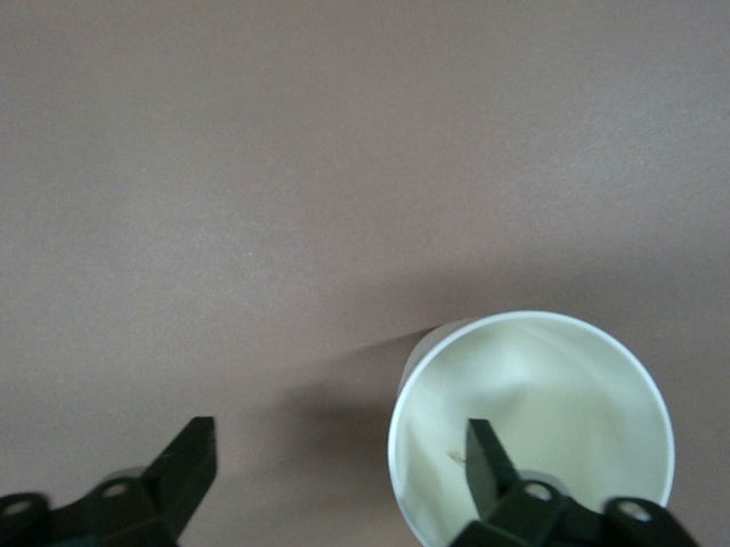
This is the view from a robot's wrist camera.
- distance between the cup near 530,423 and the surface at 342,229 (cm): 12
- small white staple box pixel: not in the image
